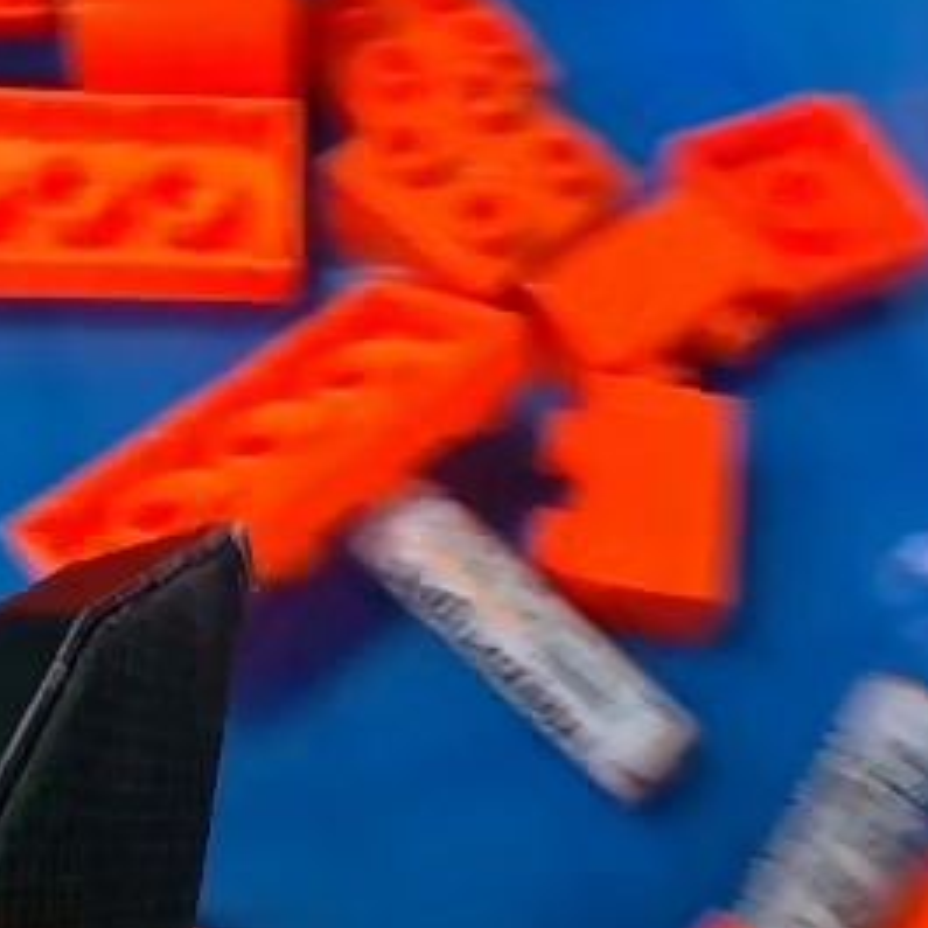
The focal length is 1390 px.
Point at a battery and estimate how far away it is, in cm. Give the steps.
Location: (428, 548)
Edge pixels: (383, 507), (670, 774)
Apparent size = sqrt((670 - 383)**2 + (774 - 507)**2) = 392 px
Physical size ~ 4.8 cm
Distance = focal length * physical size / apparent size = 1390 * 4.8 / 392 = 17.0 cm
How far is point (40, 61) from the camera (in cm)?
21.0
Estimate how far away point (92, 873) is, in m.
0.071
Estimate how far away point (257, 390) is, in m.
0.176
